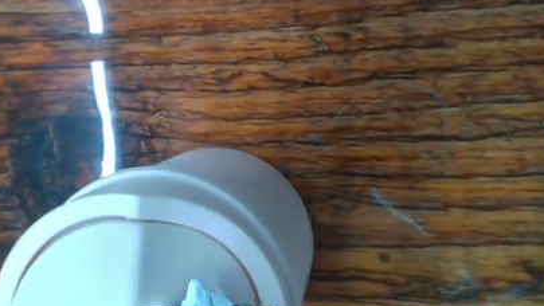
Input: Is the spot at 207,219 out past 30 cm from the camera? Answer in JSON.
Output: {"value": false}
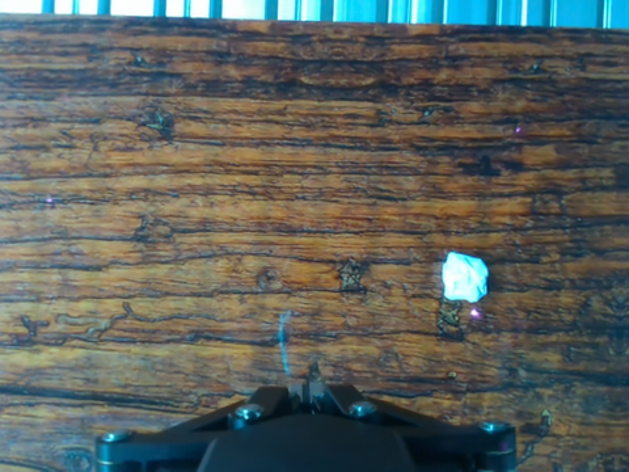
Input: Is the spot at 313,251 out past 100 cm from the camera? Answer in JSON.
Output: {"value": false}
